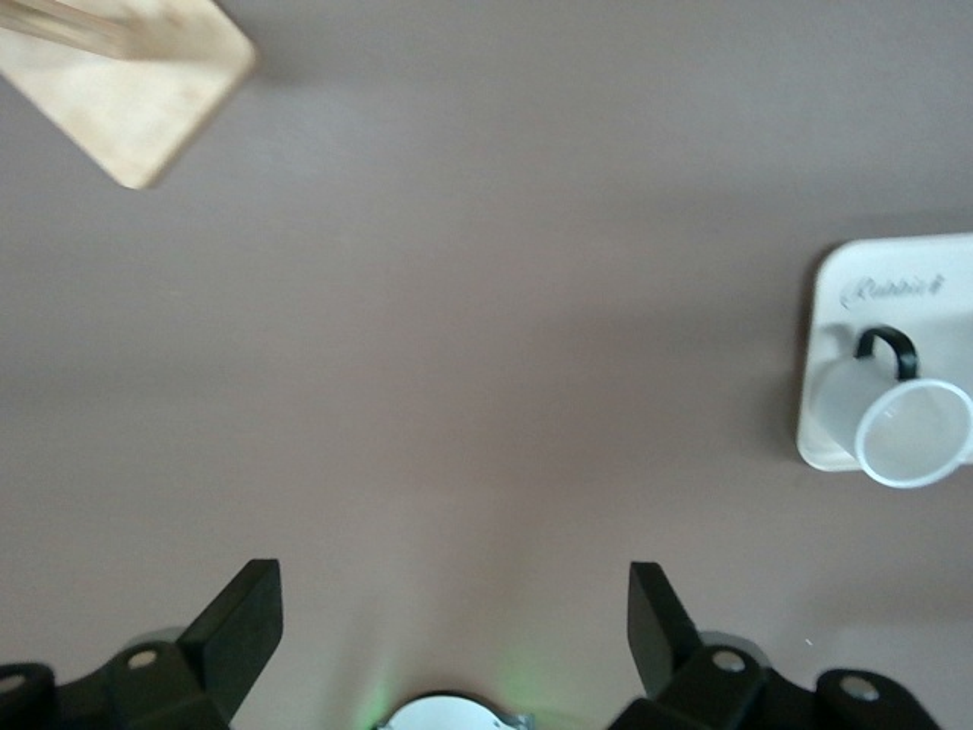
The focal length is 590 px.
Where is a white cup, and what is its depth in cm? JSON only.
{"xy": [903, 426], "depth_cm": 53.7}
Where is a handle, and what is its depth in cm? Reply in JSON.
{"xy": [906, 358], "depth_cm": 46.6}
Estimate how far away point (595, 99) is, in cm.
47.4
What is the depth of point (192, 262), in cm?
51.8
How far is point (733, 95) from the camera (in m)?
0.47
